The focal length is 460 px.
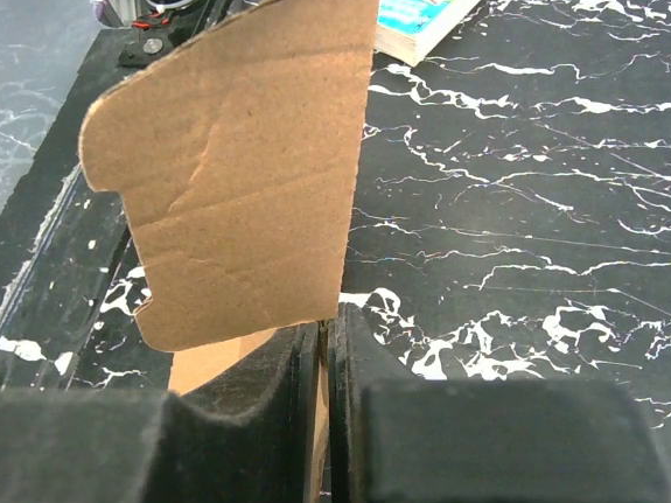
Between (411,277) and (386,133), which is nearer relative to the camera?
(411,277)

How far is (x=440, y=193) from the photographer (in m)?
0.342

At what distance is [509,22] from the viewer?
1.353 feet

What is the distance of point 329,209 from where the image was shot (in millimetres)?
114

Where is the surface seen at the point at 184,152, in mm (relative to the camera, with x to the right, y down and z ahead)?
(-34, -22, 104)

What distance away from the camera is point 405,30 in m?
0.384

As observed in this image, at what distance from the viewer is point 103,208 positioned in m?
0.385

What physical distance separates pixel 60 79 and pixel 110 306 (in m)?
0.269

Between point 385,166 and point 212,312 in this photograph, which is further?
point 385,166

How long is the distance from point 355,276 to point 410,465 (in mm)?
286

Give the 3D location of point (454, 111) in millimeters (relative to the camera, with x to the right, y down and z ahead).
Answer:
(98, -114, 375)

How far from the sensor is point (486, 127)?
0.363 metres

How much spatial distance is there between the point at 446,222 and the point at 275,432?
0.279 metres

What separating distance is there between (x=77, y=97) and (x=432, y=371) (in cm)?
41.4

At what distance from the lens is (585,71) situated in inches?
14.78

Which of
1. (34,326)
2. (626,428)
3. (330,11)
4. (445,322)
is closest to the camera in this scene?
(626,428)

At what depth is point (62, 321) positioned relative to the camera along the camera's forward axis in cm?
34.1

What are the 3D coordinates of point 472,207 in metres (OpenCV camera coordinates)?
(0.100, -0.032, 0.333)

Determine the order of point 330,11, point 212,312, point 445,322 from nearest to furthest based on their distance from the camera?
point 330,11, point 212,312, point 445,322

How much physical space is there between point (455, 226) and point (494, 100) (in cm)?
12.4

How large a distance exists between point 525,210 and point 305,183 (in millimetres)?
260

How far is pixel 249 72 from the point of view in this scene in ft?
0.318

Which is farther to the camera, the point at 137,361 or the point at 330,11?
the point at 137,361
